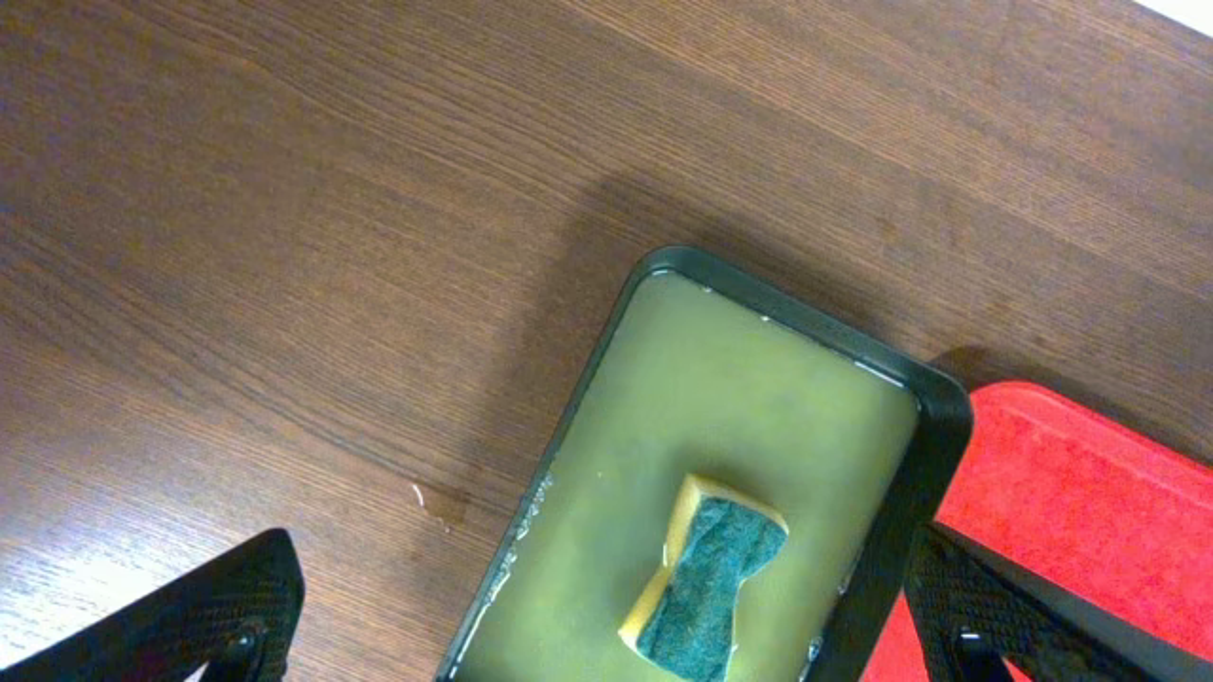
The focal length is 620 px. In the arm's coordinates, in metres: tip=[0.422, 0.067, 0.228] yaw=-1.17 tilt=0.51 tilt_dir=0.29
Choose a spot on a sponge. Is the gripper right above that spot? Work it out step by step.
Sponge: pixel (726, 537)
Spot straight below the gripper: (579, 427)
Error right in the image ≈ 0.074 m
Error up in the image ≈ -0.052 m
Image right, in the arm's axes = (cos(yaw), sin(yaw)) = (cos(-1.17), sin(-1.17)) = (0.390, -0.921)
Image up, in the arm's axes = (-sin(yaw), cos(yaw)) = (0.921, 0.390)
Move = error right × image right + error up × image up = 0.074 × (0.390, -0.921) + (-0.052) × (0.921, 0.390) = (-0.019, -0.088) m
Goal = tip + move = (0.422, 0.067) + (-0.019, -0.088) = (0.403, -0.021) m
Distance to move = √((-0.019)² + (-0.088)²) = 0.090 m
Lined up (within 0.02 m)? 0.090 ≥ 0.02, so no
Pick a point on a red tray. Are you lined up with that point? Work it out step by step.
Red tray: pixel (1085, 501)
Spot straight below the gripper: (579, 427)
Error right in the image ≈ 0.287 m
Error up in the image ≈ -0.040 m
Image right, in the arm's axes = (cos(yaw), sin(yaw)) = (cos(-1.17), sin(-1.17)) = (0.390, -0.921)
Image up, in the arm's axes = (-sin(yaw), cos(yaw)) = (0.921, 0.390)
Move = error right × image right + error up × image up = 0.287 × (0.390, -0.921) + (-0.040) × (0.921, 0.390) = (0.075, -0.280) m
Goal = tip + move = (0.422, 0.067) + (0.075, -0.280) = (0.497, -0.213) m
Distance to move = √(0.075² + (-0.280)²) = 0.290 m
Lined up (within 0.02 m)? 0.290 ≥ 0.02, so no
